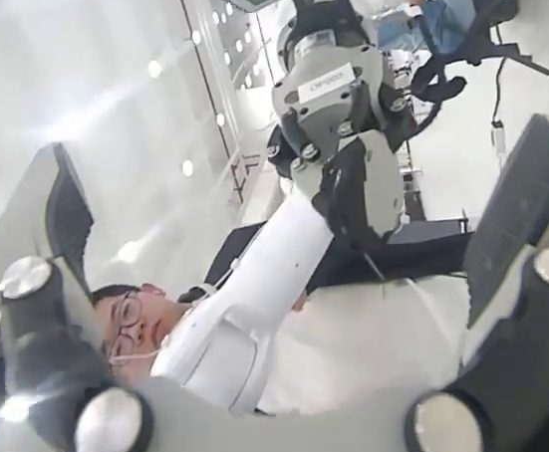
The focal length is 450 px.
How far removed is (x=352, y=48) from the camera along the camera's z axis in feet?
0.85

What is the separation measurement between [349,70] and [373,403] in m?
0.21

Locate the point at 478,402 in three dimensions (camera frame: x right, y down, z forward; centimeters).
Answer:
(2.8, 2.3, 6.8)

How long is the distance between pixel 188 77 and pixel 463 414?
301.54 inches

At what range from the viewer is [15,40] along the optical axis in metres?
4.86

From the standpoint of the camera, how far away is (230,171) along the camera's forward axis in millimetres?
7962

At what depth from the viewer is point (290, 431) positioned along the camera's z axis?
0.221 feet

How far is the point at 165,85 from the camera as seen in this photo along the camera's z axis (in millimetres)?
6751

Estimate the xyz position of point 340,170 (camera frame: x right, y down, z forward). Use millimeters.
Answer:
(32, -29, 213)

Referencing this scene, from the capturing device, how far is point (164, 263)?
6811 millimetres

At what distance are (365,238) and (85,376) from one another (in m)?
0.15

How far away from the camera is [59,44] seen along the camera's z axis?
5281mm

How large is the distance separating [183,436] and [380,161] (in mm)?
180

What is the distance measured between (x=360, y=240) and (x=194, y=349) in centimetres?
41.5

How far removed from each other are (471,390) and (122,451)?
0.05 m

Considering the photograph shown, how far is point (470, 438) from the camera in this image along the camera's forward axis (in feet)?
0.21

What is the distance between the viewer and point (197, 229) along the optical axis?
7.38 m

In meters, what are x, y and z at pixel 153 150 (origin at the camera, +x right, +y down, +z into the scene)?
(-1.797, -1.183, 6.598)
